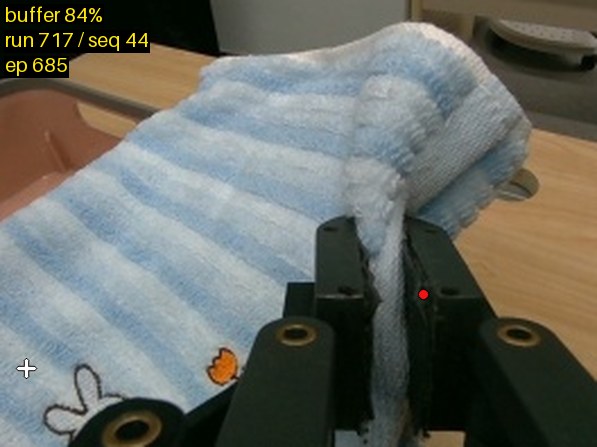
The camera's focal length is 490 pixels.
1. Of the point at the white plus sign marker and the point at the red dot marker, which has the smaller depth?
the point at the red dot marker
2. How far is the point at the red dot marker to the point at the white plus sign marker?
~10.8 cm
